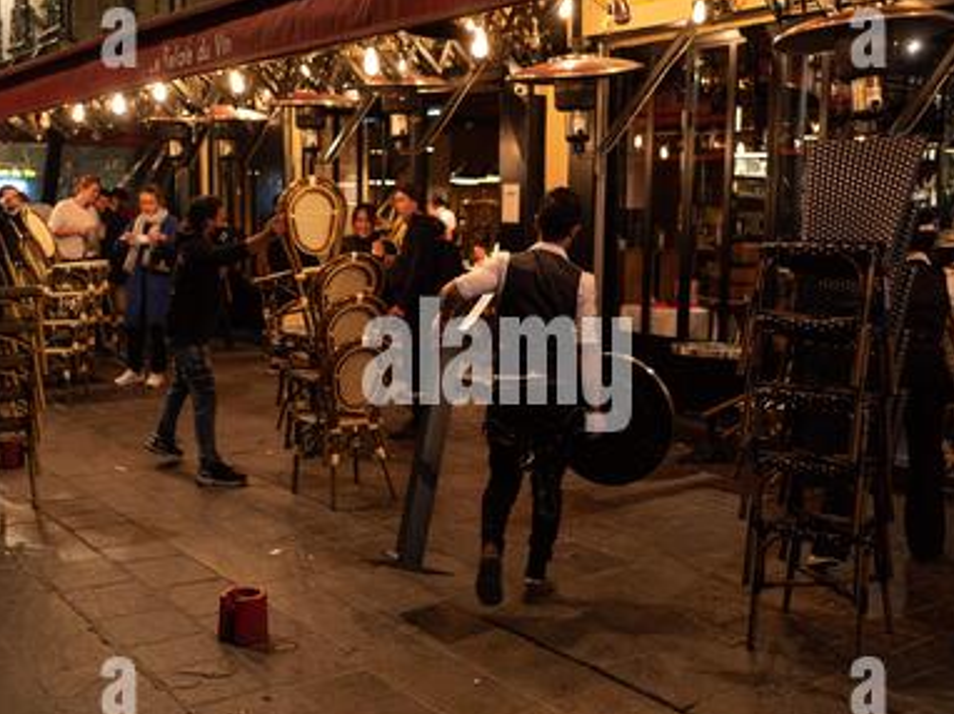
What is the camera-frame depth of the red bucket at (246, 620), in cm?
521.1
